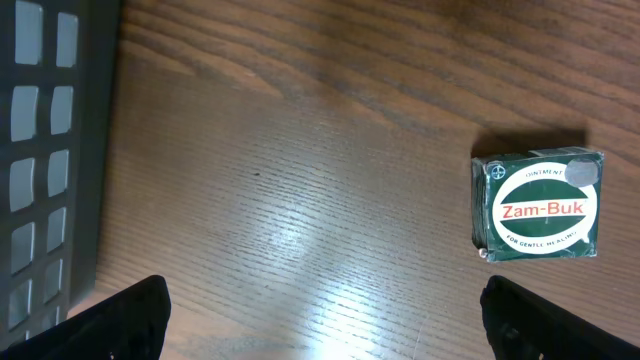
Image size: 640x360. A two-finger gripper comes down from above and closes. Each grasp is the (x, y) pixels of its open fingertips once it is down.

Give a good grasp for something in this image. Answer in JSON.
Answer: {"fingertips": [[508, 264], [533, 130]]}

